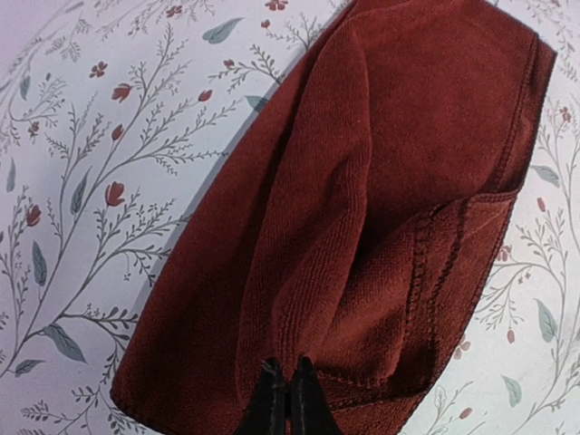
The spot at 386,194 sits 14.1 cm from the camera.
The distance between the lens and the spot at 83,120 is 17.8 cm.
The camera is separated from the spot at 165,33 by 19.0 cm.
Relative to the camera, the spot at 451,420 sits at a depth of 12.5 cm.
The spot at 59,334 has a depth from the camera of 14.5 cm.
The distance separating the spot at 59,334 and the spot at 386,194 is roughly 20.6 cm.
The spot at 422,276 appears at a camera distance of 13.1 cm.
